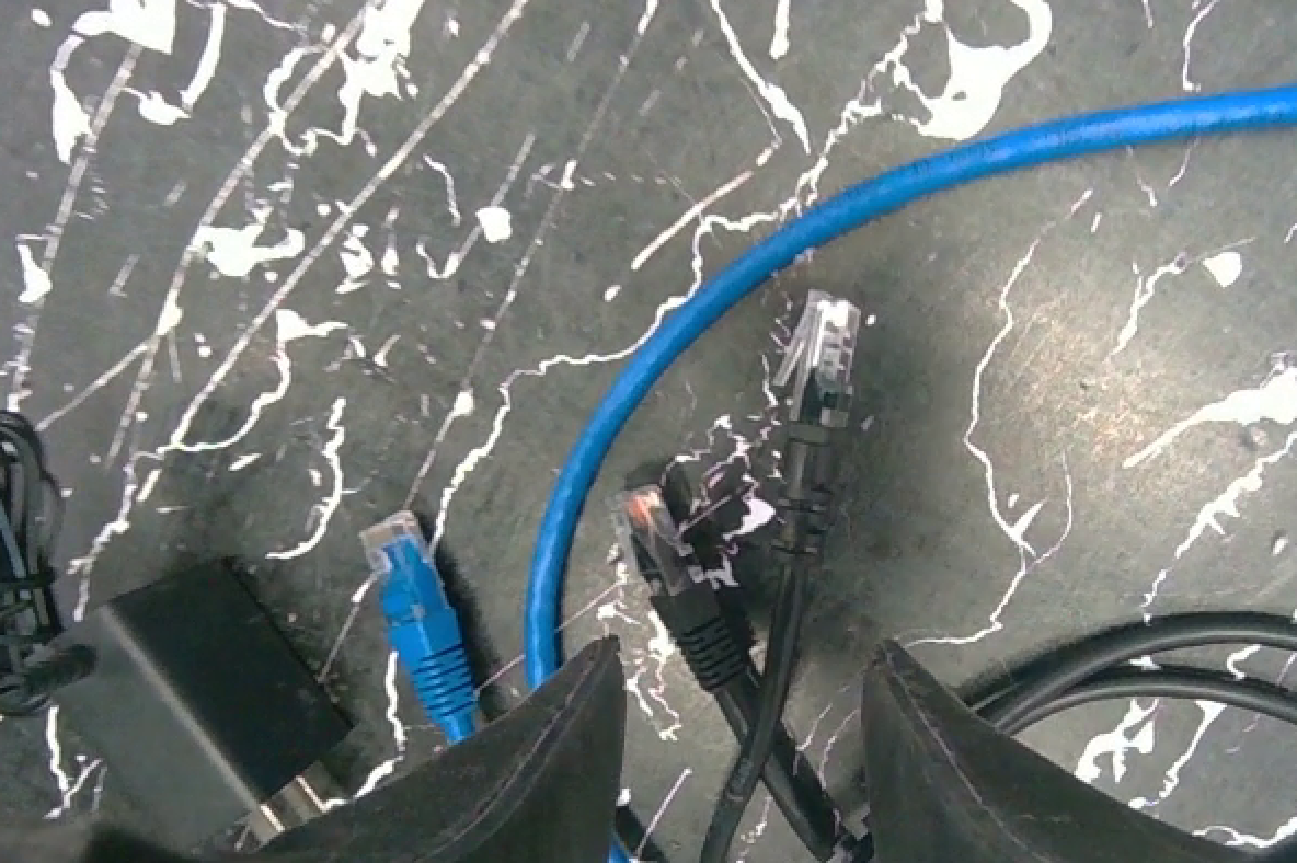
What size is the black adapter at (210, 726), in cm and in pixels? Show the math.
Physical size ≈ 4.8 cm
Opposite edges: (114, 601), (268, 800)
Size in the image = √((268 - 114)² + (800 - 601)²) = 252 px
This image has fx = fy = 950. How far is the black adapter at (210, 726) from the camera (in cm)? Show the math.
Depth = focal length × physical size / size in the image = 950 × 4.8 / 252 = 18.1 cm
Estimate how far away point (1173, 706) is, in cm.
19.0
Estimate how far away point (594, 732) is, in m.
0.118
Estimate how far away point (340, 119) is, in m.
0.183
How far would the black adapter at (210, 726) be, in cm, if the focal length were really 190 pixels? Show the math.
Depth = focal length × physical size / size in the image = 190 × 4.8 / 252 = 3.6 cm
